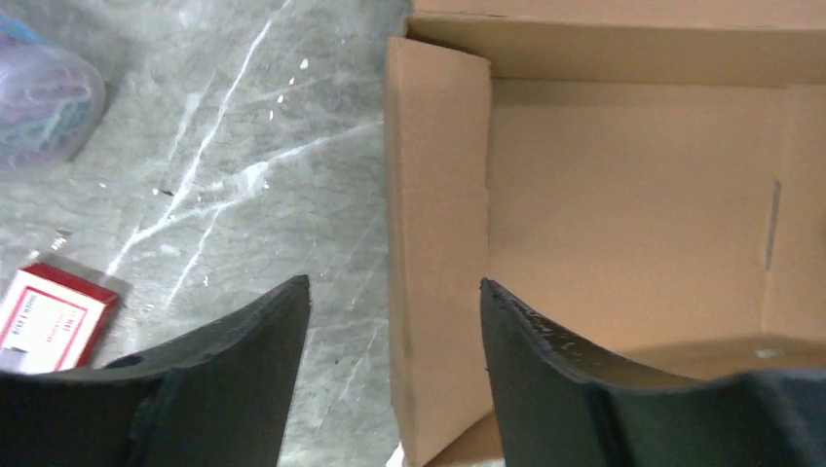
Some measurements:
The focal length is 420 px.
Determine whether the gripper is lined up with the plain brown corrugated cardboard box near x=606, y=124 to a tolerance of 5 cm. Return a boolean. false
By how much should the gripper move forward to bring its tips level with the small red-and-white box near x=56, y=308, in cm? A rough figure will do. That'd be 1 cm.
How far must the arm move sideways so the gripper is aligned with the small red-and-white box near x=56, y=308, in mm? 157 mm left, roughly.
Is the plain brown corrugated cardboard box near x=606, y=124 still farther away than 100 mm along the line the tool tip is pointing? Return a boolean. true
